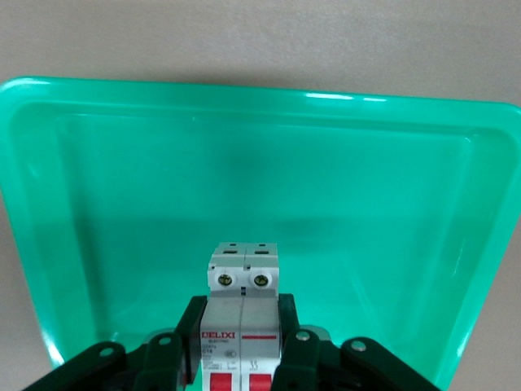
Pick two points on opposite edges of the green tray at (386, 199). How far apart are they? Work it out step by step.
True size ≈ 32.8 cm
Opposite edges: (10, 217), (505, 247)
Apparent size = √((505 − 10)² + (247 − 217)²) = 496 px
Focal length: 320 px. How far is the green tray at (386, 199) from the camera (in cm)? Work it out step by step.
Depth = focal length × true size ÷ apparent size = 320 × 32.8 ÷ 496 = 21.2 cm
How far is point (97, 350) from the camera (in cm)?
10.6
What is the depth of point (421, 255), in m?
0.241
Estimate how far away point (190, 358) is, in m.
0.122
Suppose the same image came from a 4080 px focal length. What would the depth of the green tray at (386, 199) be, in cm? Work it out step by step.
Depth = focal length × true size ÷ apparent size = 4080 × 32.8 ÷ 496 = 269.8 cm
